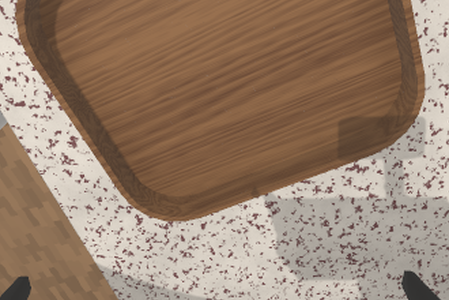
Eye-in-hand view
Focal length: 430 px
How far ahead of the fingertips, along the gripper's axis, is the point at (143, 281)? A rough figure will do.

30 centimeters

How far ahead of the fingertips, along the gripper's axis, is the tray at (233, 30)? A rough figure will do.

28 centimeters

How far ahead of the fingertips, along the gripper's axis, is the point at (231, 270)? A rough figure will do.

30 centimeters

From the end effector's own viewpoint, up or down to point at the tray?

up

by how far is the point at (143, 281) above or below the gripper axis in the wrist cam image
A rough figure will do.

down 27 centimeters

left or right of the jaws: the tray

right

